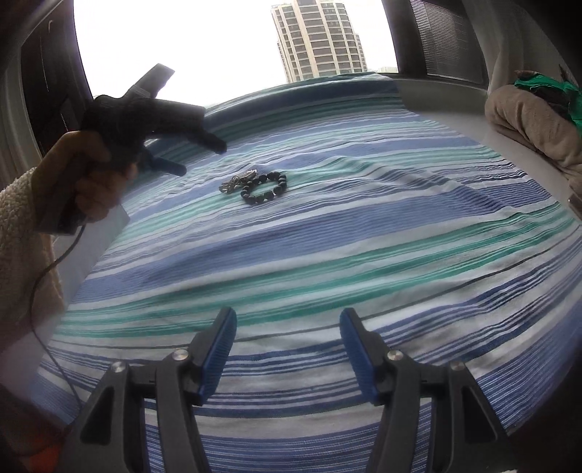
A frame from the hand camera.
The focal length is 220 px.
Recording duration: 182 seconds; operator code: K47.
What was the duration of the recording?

The duration of the recording was 182 seconds.

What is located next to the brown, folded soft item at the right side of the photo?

A bright green cloth-like item is next to the brown, folded soft item.

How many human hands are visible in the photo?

One hand

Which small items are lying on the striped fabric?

A dark beaded loop and a small metallic-looking item

What's the depth of pixel [356, 145] in this frame (meters)? No need to be exact.

0.39

